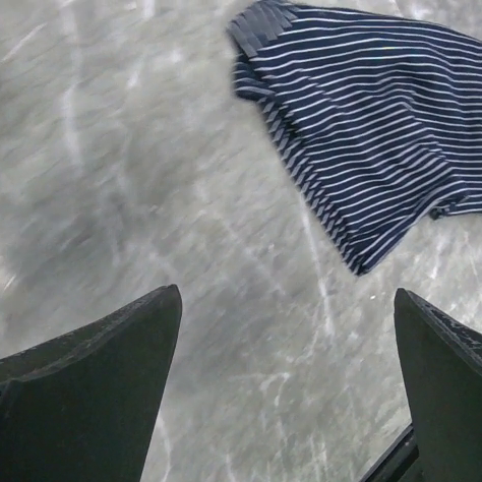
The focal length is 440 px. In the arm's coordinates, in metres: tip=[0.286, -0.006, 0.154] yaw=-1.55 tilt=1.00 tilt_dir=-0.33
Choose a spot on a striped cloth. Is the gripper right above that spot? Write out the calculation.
Striped cloth: pixel (378, 88)
Going straight down, the gripper lands at: (184, 277)
Offset right in the image ≈ 0.143 m
Offset up in the image ≈ 0.144 m
Image right, in the arm's axes = (cos(yaw), sin(yaw)) = (cos(-1.55), sin(-1.55)) = (0.021, -1.000)
Image up, in the arm's axes = (-sin(yaw), cos(yaw)) = (1.000, 0.021)
Move = offset right × image right + offset up × image up = 0.143 × (0.021, -1.000) + 0.144 × (1.000, 0.021) = (0.147, -0.140) m
New position = tip + move = (0.286, -0.006) + (0.147, -0.140) = (0.433, -0.146) m
Distance to move = √(0.147² + (-0.140)²) = 0.203 m
Lined up (within 0.02 m)? 0.203 ≥ 0.02, so no
